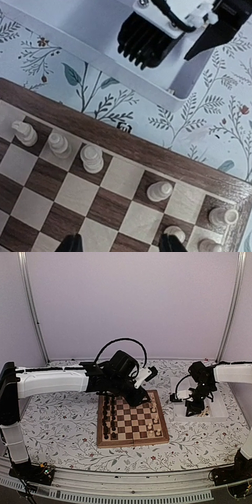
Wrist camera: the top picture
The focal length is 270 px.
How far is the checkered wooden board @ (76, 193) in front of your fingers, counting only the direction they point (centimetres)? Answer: The checkered wooden board @ (76, 193): 10.7 centimetres.
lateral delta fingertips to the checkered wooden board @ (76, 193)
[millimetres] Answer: Best guess: 39 millimetres left.
